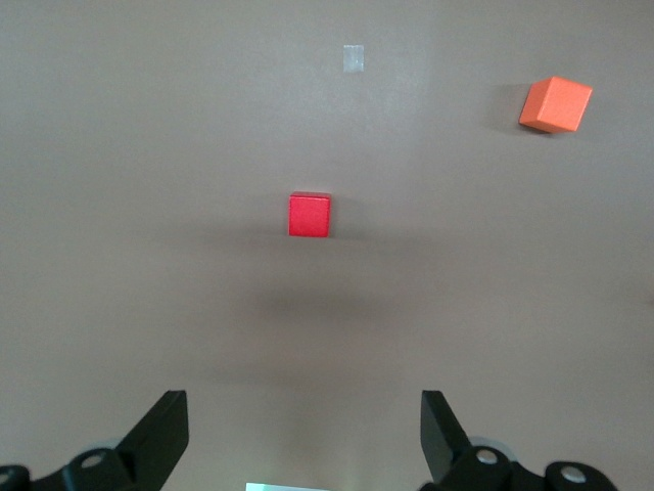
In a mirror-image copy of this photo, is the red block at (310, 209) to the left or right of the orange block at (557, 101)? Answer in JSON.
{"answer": "right"}
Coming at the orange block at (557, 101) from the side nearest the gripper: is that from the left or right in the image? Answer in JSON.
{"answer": "left"}
